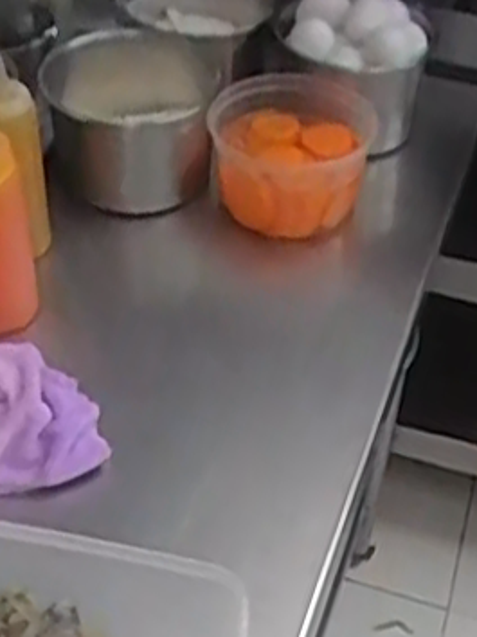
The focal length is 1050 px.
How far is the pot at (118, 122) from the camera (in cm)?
92.7
